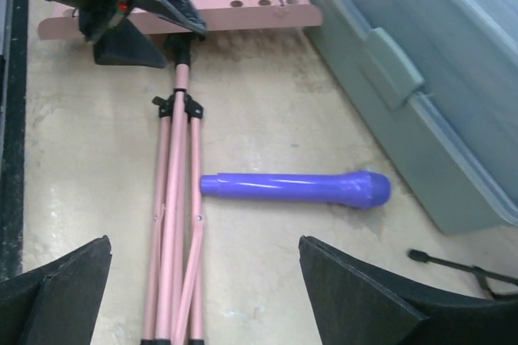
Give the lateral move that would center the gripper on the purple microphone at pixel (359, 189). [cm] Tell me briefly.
About 18.5cm right, I think.
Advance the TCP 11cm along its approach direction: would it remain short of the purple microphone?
yes
